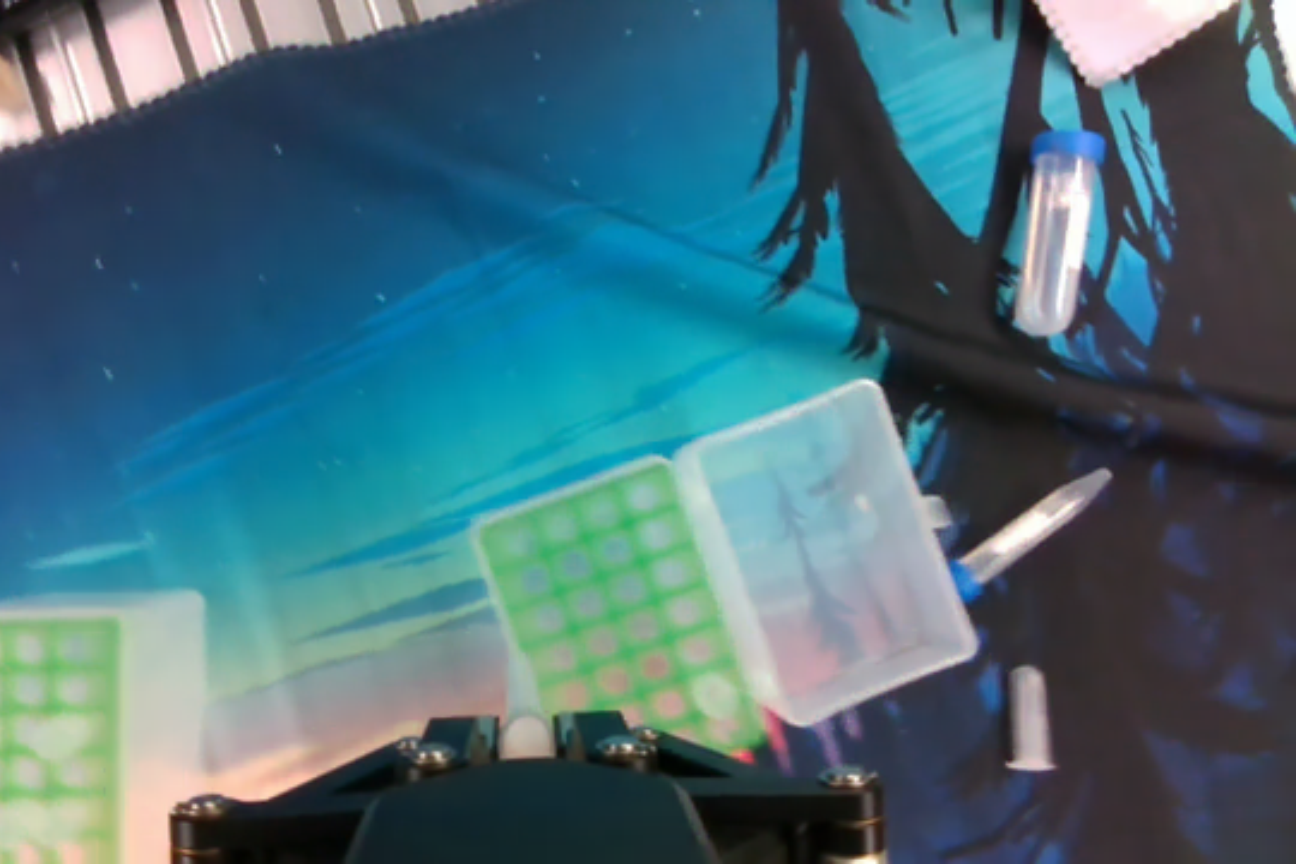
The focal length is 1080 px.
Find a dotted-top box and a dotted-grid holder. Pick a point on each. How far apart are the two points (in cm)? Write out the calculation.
Dotted-top box: pixel (589, 550), depth ≈ 44.1 cm
Dotted-grid holder: pixel (8, 781), depth ≈ 43.1 cm
Gap in the image plane ≈ 24.8 cm
Depth gap = 44.1 - 43.1 = 1.0 cm
Total distance = √(gap in the image plane² + depth gap²) = √(24.8² + 1.0²) = 24.8 cm
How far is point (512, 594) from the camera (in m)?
0.44
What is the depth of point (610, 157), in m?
0.58
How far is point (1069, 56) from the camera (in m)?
0.59
